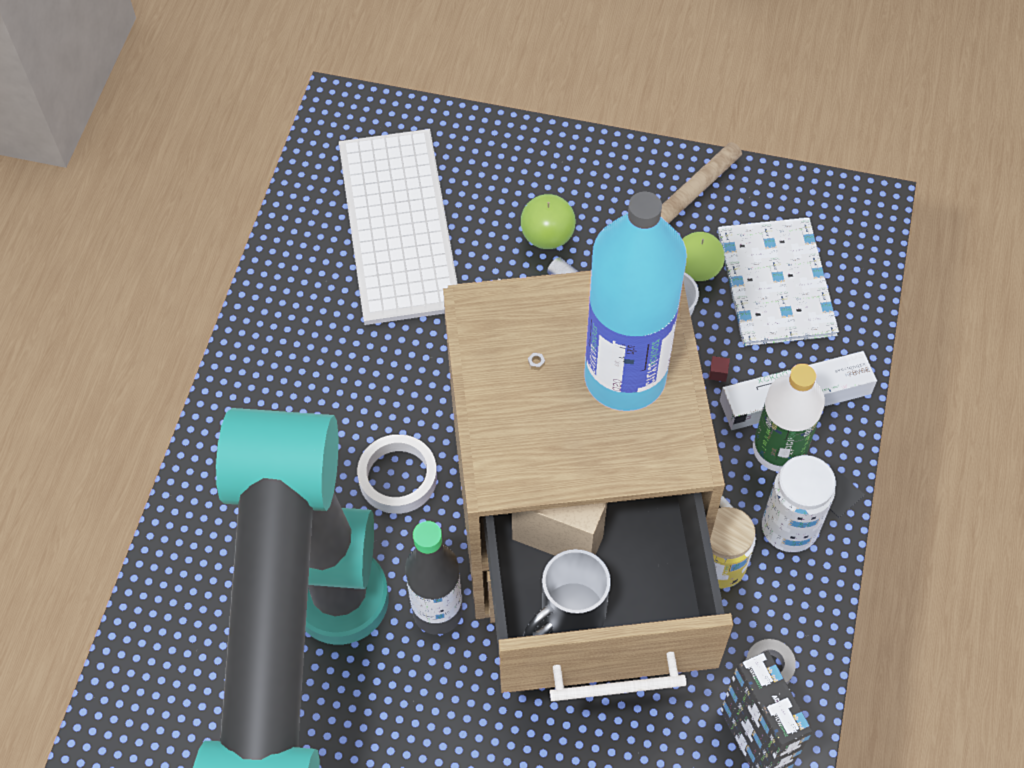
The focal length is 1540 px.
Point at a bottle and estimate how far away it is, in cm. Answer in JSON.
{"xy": [633, 306], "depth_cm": 145.4}
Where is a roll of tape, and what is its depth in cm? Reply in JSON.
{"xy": [393, 446], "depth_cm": 194.7}
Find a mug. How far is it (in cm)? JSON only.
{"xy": [572, 590], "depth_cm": 169.0}
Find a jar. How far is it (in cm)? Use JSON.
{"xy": [732, 545], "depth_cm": 178.1}
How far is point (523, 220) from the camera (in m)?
2.072
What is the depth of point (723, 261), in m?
2.053
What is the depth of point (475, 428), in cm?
162.8
